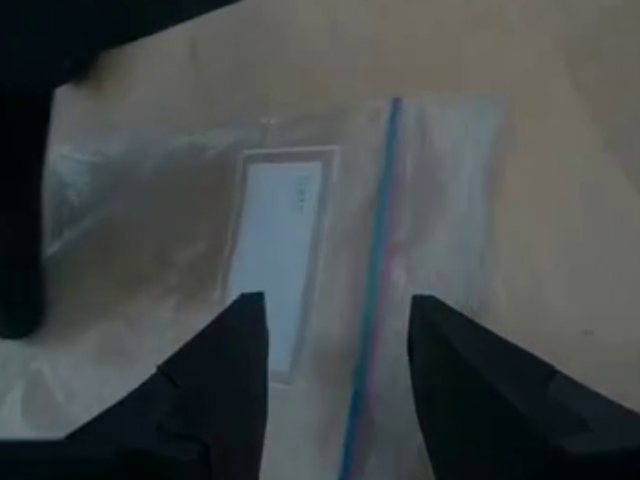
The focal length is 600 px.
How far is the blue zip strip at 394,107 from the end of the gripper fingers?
Roughly 5.4 cm
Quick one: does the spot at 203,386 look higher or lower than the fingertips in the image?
Lower
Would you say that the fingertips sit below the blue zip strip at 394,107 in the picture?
Yes
